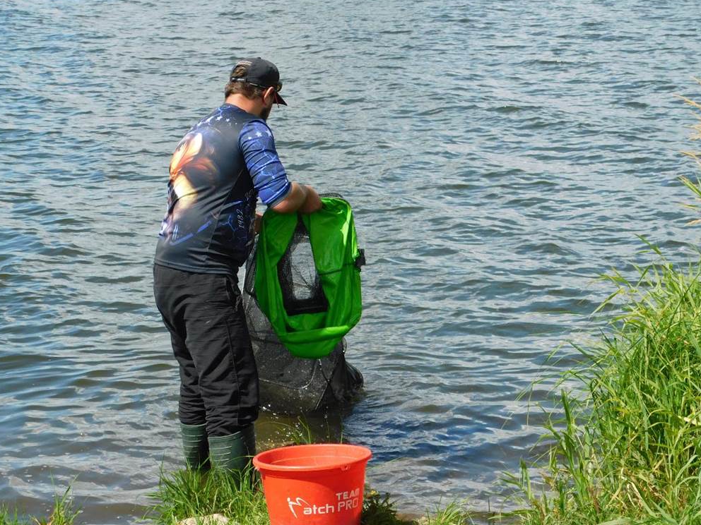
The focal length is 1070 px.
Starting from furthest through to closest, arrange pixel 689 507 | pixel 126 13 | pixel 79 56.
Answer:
pixel 126 13
pixel 79 56
pixel 689 507

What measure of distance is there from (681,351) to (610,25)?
15.7m

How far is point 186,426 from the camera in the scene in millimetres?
5431

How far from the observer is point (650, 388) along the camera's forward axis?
16.1 feet

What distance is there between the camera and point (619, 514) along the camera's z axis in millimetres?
4740

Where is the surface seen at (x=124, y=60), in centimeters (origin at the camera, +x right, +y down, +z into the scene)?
(-403, -361, 1907)

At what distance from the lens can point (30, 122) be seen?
15.0 m

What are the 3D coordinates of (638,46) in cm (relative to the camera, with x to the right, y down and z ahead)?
(478, -359, 1776)

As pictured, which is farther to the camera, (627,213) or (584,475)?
(627,213)

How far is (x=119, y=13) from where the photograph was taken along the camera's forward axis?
23340mm

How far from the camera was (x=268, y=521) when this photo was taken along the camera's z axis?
486cm

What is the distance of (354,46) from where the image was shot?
19.6 metres

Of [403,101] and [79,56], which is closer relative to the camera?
[403,101]

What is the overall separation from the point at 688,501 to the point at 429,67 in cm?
1382

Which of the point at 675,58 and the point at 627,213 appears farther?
the point at 675,58

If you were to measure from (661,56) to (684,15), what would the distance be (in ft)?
11.7

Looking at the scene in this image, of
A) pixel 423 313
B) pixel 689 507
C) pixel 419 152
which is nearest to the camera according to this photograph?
pixel 689 507

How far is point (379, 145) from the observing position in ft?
44.7

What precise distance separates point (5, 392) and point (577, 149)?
789 cm

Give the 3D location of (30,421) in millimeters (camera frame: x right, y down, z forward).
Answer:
(-2078, 1036, 6939)

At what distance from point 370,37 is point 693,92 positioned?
292 inches

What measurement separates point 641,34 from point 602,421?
1484cm

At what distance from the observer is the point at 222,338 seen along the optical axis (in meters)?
5.07
